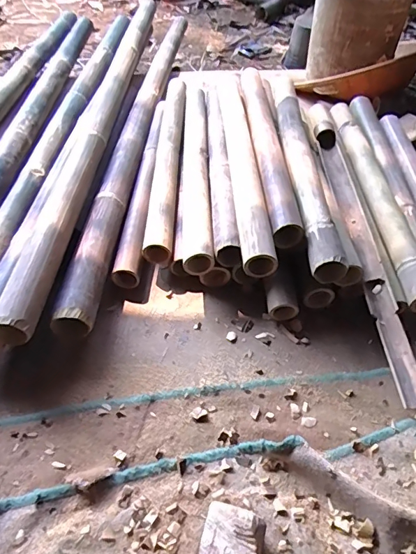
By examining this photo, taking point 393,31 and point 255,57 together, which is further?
point 255,57

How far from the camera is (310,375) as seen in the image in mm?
698

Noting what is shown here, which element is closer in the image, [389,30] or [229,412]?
[229,412]

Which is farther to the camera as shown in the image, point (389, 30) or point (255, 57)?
point (255, 57)

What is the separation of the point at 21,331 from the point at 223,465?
1.120 feet

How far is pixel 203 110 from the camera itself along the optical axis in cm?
109.4

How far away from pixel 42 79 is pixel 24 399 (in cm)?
105.2

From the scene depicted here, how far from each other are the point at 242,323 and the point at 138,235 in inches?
10.39

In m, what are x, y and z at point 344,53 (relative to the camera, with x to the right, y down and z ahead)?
(0.398, -0.652, 1.270)

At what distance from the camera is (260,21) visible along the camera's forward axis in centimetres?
224.2

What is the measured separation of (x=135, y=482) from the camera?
58.4 cm

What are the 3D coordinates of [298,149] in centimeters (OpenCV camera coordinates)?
(18.4, -26.0, 88.8)

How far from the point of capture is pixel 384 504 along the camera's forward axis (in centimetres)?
54.5

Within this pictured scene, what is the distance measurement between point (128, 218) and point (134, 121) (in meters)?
0.362

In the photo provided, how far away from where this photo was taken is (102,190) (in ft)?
2.970

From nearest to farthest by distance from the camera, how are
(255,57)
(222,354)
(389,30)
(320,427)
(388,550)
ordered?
(388,550) → (320,427) → (222,354) → (389,30) → (255,57)

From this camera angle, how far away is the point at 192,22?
2.247 meters

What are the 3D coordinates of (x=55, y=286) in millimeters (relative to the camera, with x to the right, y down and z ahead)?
(-257, 16, 734)

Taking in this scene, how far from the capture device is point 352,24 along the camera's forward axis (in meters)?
1.221

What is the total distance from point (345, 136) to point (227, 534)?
0.887 m

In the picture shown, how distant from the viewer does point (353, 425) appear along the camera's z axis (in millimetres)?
643

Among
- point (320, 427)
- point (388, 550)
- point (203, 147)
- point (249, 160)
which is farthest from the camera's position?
point (203, 147)

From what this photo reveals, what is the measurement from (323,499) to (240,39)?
2.138m
